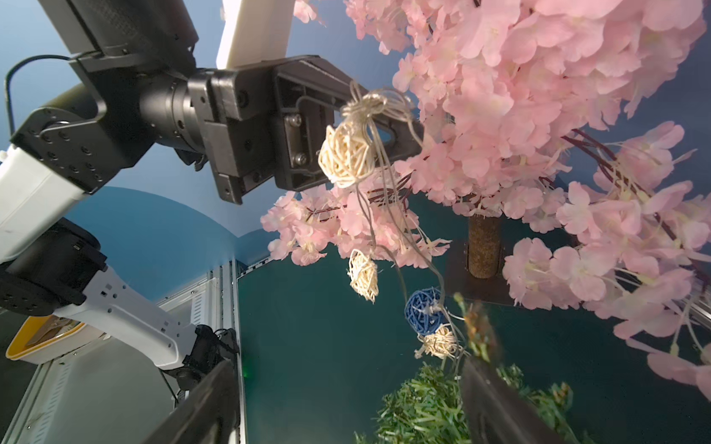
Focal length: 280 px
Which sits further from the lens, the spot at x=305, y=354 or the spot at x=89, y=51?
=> the spot at x=305, y=354
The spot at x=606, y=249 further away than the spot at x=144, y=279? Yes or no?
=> no
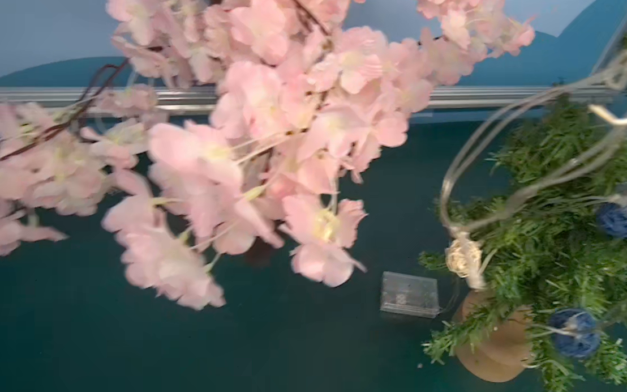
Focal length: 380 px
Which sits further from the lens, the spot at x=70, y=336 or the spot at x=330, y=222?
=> the spot at x=70, y=336
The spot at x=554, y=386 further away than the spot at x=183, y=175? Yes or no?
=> yes
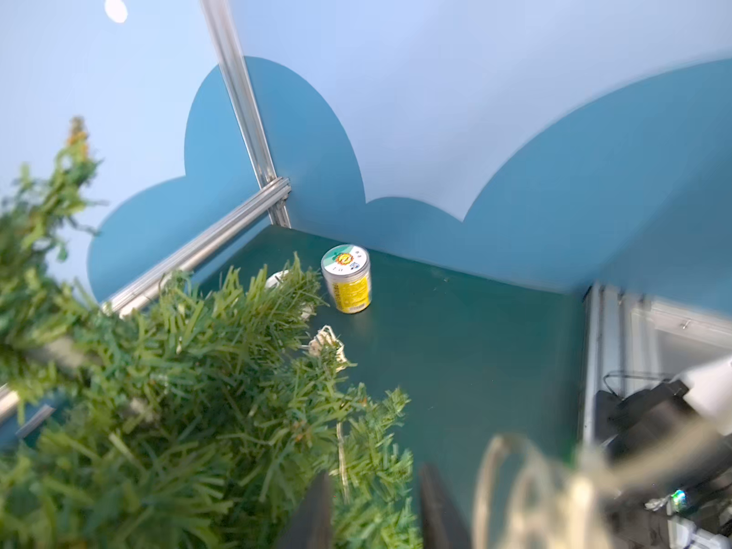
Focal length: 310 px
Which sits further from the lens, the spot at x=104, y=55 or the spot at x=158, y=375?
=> the spot at x=104, y=55
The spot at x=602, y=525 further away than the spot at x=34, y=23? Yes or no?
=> no
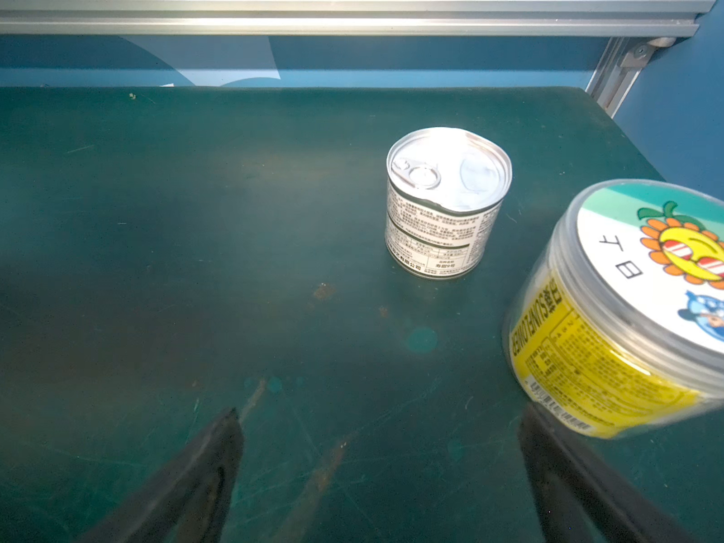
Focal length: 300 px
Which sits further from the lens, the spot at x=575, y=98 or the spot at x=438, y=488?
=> the spot at x=575, y=98
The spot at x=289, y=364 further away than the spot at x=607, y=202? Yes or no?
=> yes
